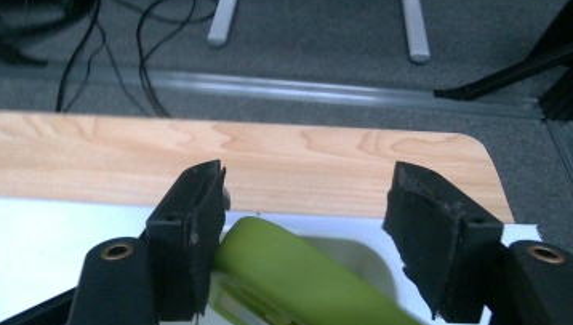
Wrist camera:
(1) Along the viewing direction, how far away is the point at column 88, row 164? Give it in centimeters. Roughly is fine.
Solution: About 29 cm
(2) How far is the point at column 44, row 109 from me, looking through this camera? Give it in centimeters. Roughly is fine.
Solution: About 110 cm
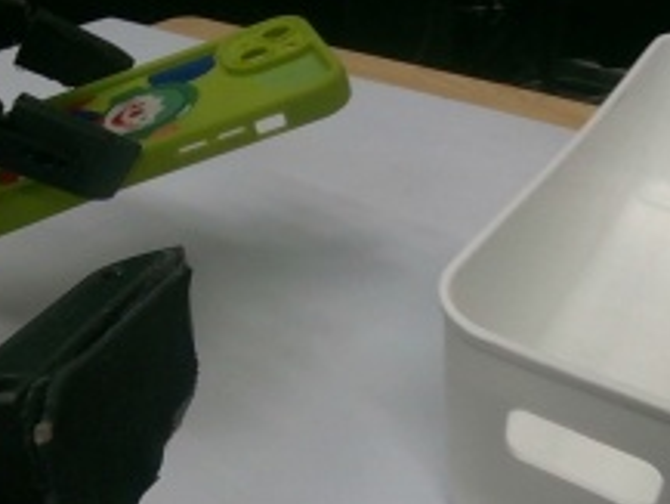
(3) Along the viewing direction, how far away is the case at pixel column 223, row 85? Give it in centimeters. Roughly is fine.
Solution: About 27 cm
(4) How far is the point at column 514, row 205 from me, looking through this camera? Give it in centimeters. Roughly is fine.
Solution: About 21 cm
